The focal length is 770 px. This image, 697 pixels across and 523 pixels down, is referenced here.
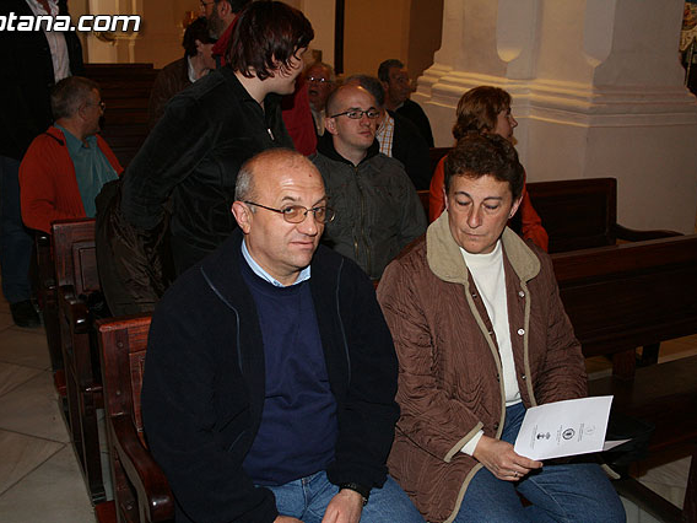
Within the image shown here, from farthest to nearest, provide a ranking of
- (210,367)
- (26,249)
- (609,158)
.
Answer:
(609,158) > (26,249) > (210,367)

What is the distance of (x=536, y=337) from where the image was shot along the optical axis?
102 inches

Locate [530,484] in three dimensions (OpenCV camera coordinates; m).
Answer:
(0.59, 0.72, 2.48)

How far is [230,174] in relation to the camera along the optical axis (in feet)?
8.95

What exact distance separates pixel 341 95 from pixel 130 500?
184cm

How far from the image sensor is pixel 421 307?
8.05ft

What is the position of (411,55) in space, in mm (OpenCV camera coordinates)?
(1264, -4109, 15449)

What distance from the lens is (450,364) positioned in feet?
8.10

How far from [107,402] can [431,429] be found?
3.36 feet

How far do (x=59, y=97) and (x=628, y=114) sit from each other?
4.26 metres

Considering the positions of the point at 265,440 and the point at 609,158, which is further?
the point at 609,158

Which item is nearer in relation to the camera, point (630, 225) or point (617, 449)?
point (617, 449)

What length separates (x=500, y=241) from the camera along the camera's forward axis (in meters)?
2.66

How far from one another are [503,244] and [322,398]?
863 mm

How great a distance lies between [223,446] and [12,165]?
3.50m

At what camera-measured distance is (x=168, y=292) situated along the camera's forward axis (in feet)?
6.78

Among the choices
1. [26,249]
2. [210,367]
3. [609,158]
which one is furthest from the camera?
[609,158]

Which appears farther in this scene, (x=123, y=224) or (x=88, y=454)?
(x=88, y=454)

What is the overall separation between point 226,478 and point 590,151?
4.84 metres

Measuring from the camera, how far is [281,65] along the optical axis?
271 centimetres

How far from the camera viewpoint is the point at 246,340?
2063mm

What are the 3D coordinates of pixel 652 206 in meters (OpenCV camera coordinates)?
(2.55, -0.46, 6.48)

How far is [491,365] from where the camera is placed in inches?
97.7
